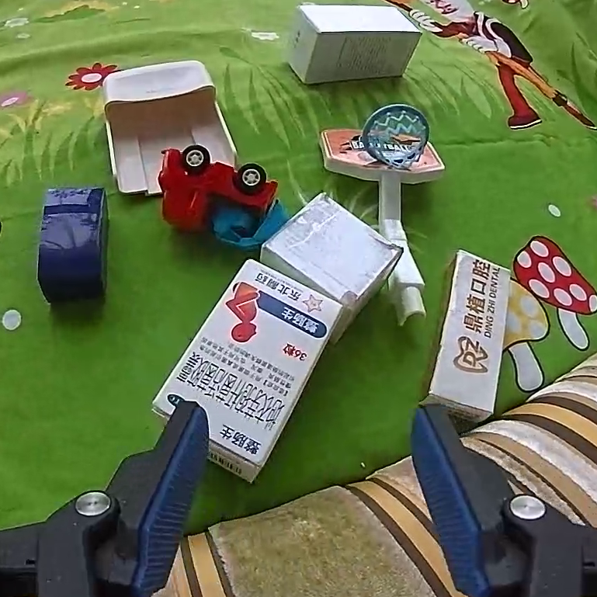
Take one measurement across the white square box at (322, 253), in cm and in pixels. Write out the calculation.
Real size ≈ 4.7 cm
Edges: (289, 220), (369, 299)
Size in pixels = √((369 − 289)² + (299 − 220)²) = 112 px
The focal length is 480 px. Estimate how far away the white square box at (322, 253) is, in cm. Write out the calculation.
Distance = focal length × real size ÷ size in pixels = 480 × 4.7 ÷ 112 = 20.1 cm
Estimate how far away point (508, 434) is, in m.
0.173
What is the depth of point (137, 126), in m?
0.239
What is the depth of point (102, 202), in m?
0.199
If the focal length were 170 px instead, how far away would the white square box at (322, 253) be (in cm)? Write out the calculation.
Distance = focal length × real size ÷ size in pixels = 170 × 4.7 ÷ 112 = 7.1 cm
